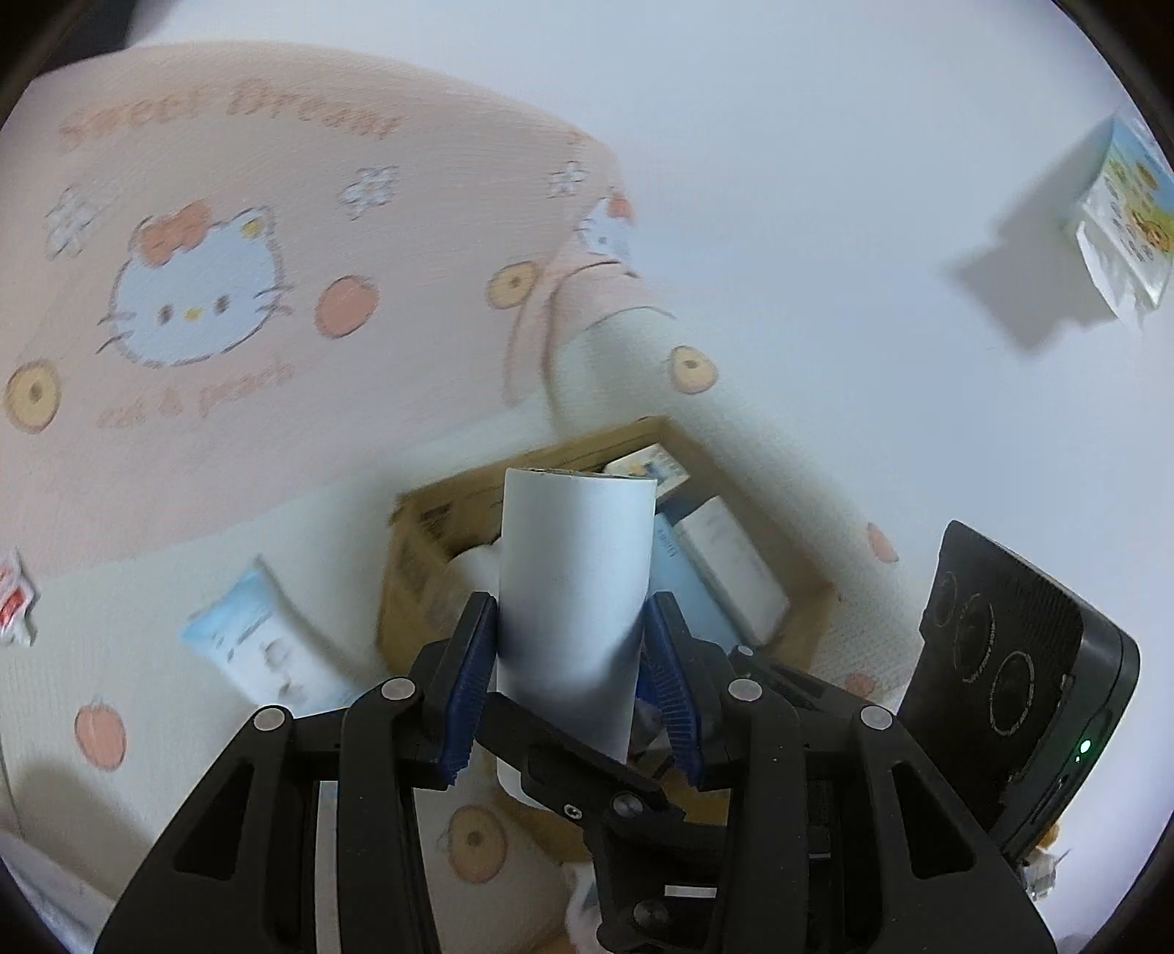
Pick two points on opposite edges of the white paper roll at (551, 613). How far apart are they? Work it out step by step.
Physical size ≈ 3.6 cm
Endpoints: (500, 609), (640, 620)
Size in pixels = √((640 - 500)² + (620 - 609)²) = 140 px
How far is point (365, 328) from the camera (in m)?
0.41
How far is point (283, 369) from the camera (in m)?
0.36
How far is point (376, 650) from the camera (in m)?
0.33
